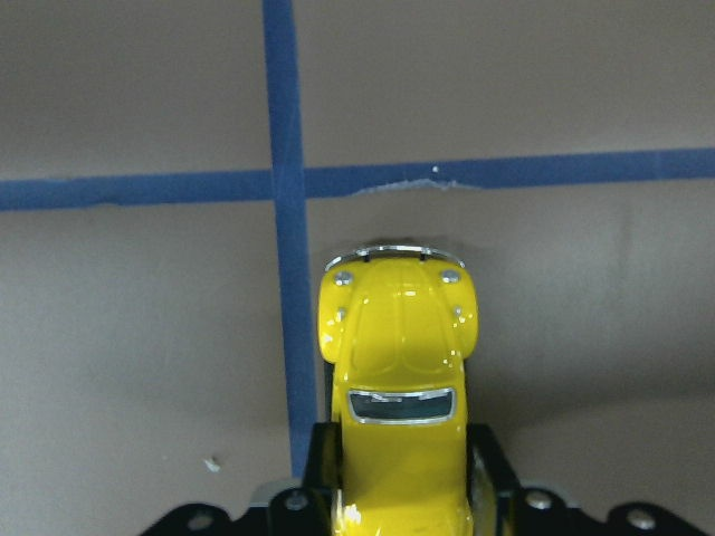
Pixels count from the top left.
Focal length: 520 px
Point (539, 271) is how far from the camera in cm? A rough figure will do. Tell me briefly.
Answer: Looks like 17 cm.
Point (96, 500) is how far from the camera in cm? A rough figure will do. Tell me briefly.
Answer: Looks like 18 cm.
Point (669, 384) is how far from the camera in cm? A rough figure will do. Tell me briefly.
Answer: Looks like 18 cm.
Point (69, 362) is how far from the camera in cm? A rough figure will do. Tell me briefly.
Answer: Looks like 18 cm.
